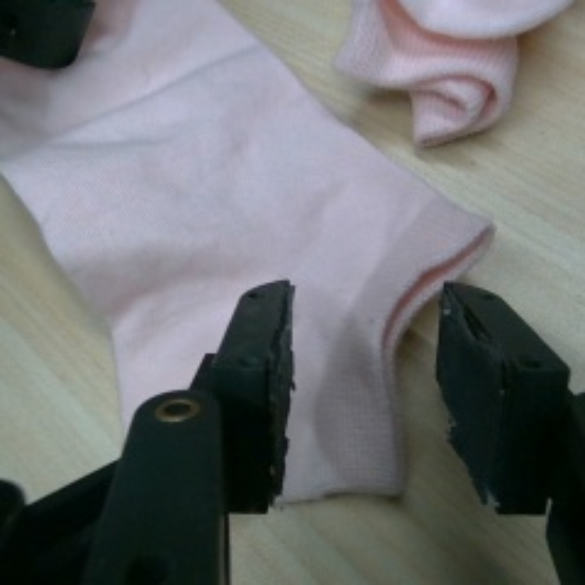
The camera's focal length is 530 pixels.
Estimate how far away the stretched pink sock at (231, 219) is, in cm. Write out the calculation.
Actual size ~ 7.8 cm
Opposite edges: (118, 362), (322, 107)
Apparent size = sqrt((322 - 118)**2 + (362 - 107)**2) = 327 px
Distance from the camera = focal length * actual size / apparent size = 530 * 7.8 / 327 = 12.6 cm
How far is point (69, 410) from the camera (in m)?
0.129
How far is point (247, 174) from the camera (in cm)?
12.3
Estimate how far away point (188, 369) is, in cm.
10.8
